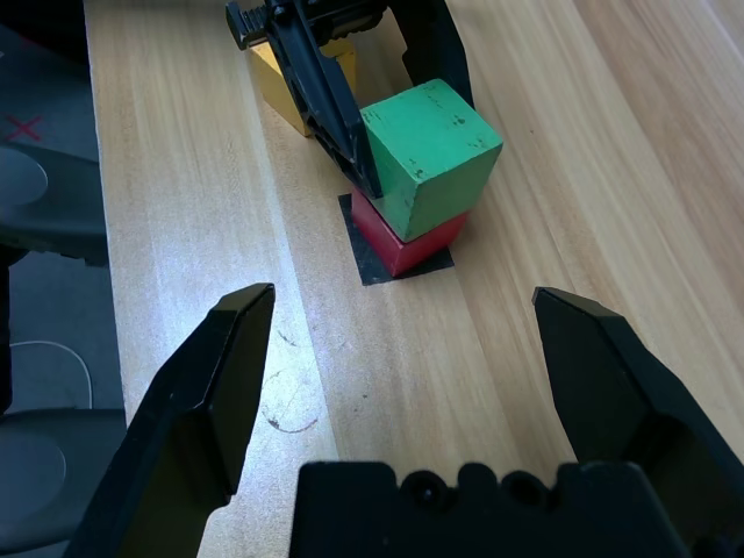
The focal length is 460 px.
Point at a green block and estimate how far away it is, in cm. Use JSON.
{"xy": [435, 150], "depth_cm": 16.5}
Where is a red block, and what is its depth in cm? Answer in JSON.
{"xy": [399, 255], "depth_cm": 20.6}
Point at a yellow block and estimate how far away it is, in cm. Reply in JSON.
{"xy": [272, 84], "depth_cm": 24.2}
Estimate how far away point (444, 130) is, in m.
0.171
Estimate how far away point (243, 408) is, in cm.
9.8
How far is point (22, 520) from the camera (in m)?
0.288
